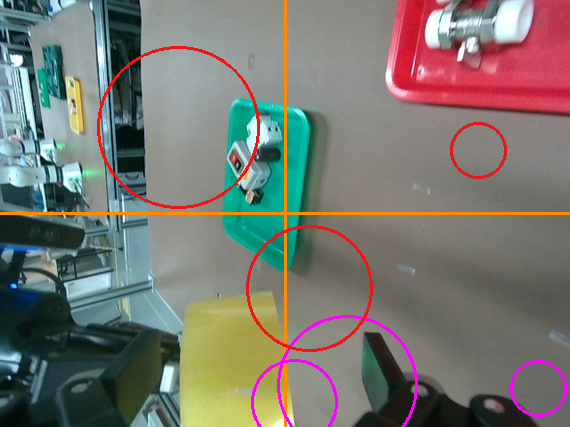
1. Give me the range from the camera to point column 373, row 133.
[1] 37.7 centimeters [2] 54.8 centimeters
[2]
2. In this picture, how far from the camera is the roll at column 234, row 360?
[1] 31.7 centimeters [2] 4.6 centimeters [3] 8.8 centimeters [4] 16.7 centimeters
[4]
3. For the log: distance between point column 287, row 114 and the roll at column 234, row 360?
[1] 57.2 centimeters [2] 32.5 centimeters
[1]
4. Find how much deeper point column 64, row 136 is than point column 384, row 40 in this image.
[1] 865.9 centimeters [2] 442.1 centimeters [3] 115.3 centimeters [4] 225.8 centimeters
[4]
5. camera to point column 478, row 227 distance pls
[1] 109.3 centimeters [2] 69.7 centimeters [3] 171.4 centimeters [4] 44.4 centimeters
[4]
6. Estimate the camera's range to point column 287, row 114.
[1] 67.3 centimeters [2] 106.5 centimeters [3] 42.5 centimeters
[1]
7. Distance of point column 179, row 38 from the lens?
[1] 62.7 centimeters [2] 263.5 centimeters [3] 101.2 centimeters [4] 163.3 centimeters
[3]
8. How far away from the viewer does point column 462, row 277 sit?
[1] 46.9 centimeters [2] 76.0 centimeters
[1]
